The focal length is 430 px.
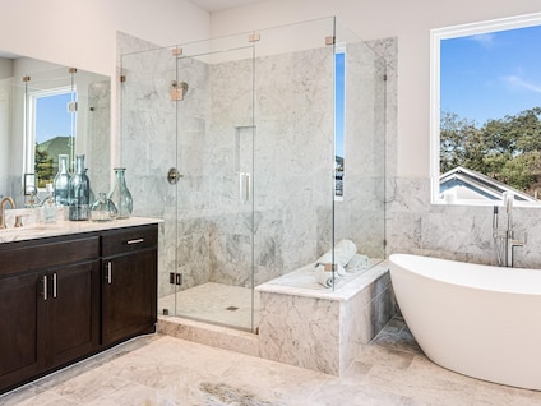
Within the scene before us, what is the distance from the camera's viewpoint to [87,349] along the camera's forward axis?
9.45 ft

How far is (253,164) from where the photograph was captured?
355cm

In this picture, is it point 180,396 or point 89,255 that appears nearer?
point 180,396

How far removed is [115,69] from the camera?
3557mm

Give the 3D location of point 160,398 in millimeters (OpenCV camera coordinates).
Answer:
(-587, 1039, 2385)

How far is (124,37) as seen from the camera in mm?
3599

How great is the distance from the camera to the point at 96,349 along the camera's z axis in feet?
9.67

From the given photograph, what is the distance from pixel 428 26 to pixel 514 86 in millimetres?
836

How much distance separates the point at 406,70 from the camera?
3.56m

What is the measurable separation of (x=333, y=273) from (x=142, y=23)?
2709 mm

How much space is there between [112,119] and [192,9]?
1562mm

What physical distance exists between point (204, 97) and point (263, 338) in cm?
206

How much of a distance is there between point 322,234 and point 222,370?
3.83 ft

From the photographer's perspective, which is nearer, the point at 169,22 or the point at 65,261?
the point at 65,261

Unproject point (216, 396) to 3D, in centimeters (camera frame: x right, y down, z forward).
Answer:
(-29, 105, 243)

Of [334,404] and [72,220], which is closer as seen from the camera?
[334,404]

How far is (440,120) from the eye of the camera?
356 cm

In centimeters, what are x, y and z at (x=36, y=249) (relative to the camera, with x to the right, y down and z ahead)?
(-134, 26, 254)

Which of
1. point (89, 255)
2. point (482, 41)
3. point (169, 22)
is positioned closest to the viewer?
point (89, 255)

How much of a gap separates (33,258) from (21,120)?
1.02m

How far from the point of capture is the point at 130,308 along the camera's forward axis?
10.5 ft

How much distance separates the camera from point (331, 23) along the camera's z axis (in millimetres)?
2922

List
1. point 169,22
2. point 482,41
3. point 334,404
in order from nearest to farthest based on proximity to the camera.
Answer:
point 334,404 < point 482,41 < point 169,22
